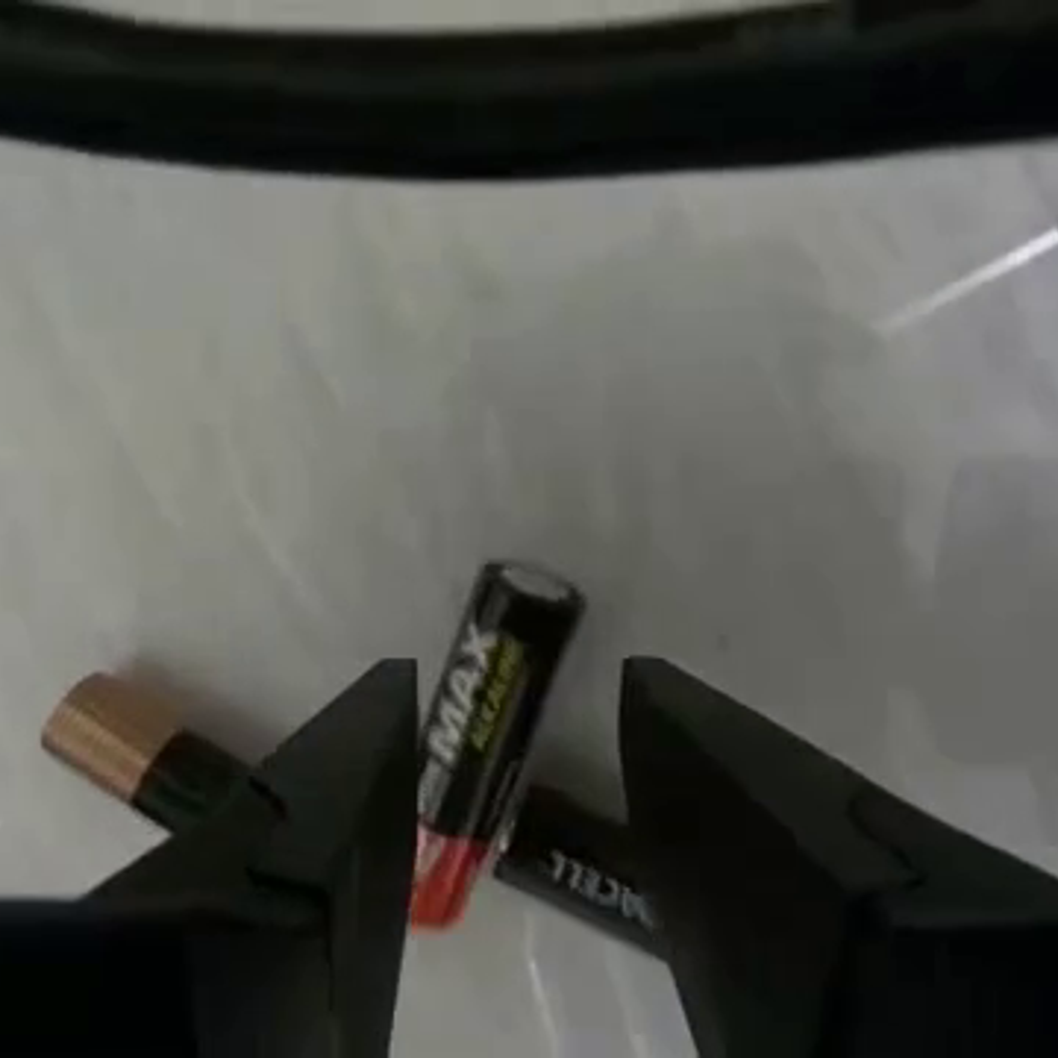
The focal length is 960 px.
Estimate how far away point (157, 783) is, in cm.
12.7
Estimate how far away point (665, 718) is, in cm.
8.8
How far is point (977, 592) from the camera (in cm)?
10.7
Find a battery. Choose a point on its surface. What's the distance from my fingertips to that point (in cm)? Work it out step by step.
Where the fingertips would meet: pixel (512, 704), depth ≈ 11.0 cm
Battery: pixel (524, 606), depth ≈ 11.2 cm
Ahead = object depth − fingertip depth = 11.2 − 11.0 = 0.2 cm
Right of the fingertips ≈ 0.2 cm
Down from the fingertips ≈ -1.1 cm
Distance = √(ahead² + right² + down²) = √(0.2² + 0.2² + (-1.1)²) = 1.1 cm
